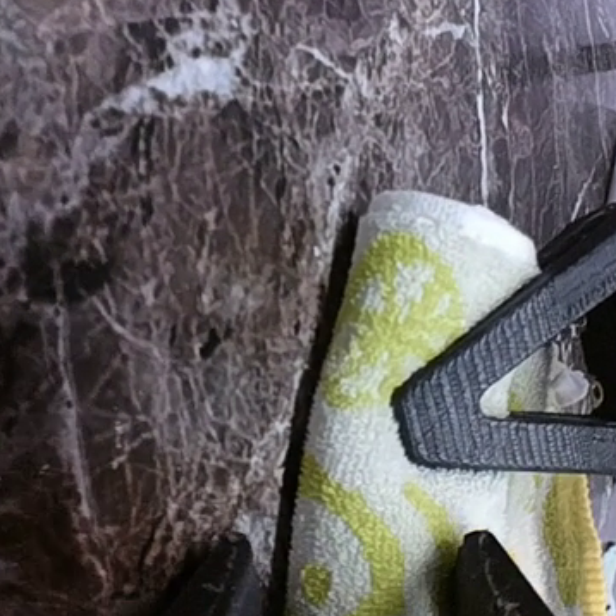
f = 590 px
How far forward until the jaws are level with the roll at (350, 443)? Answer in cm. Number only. 1.5
